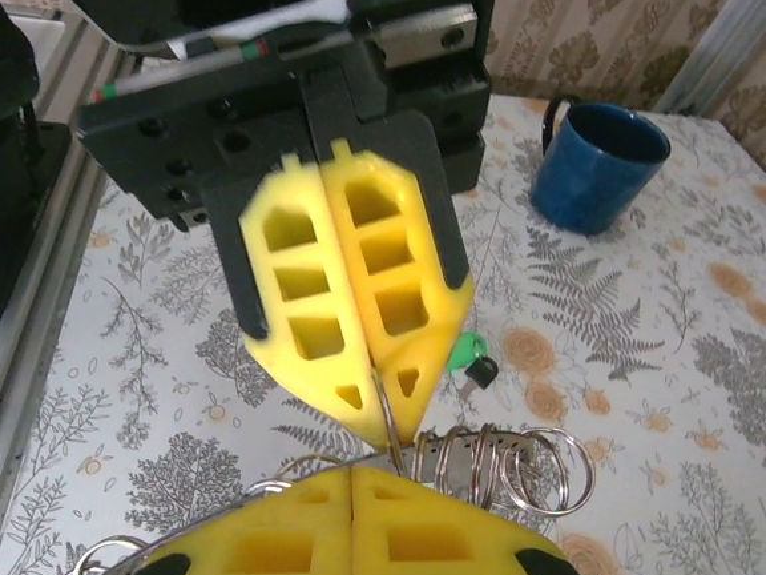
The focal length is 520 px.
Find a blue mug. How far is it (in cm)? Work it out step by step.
Pixel: (620, 144)
Edge pixels: (587, 235), (613, 104)
Span in the image = √((613 - 587)² + (235 - 104)²) = 134 px
True span ≈ 11.8 cm
Depth = focal length · true span / span in the image = 520 · 11.8 / 134 = 45.8 cm
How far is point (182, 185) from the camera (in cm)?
13.6
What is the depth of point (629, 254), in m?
0.466
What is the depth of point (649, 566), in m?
0.296
